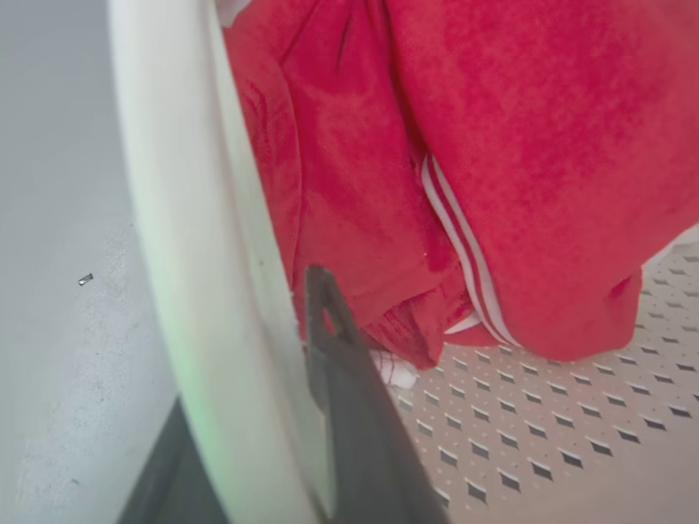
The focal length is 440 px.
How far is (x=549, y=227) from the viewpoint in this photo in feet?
0.675

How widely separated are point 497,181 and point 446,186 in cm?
2.2

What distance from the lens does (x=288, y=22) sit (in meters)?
0.183

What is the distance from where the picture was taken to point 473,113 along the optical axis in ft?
0.661

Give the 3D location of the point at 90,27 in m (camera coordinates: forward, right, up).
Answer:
(0.275, -0.176, 0.161)

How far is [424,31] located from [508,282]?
117 mm

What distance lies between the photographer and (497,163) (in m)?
0.204

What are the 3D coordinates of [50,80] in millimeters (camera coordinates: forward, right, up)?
(273, -205, 125)

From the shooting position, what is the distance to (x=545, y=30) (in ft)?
0.630

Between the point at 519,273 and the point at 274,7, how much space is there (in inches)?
6.13

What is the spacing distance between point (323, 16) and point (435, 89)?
0.060 metres

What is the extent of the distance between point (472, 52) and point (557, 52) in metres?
0.035

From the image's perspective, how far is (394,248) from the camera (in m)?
0.198

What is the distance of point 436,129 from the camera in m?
0.204

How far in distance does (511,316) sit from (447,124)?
0.091 m

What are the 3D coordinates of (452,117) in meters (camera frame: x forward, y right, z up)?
(0.202, 0.046, 0.065)

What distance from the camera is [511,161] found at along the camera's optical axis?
203 millimetres

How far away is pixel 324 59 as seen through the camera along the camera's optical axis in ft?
0.632
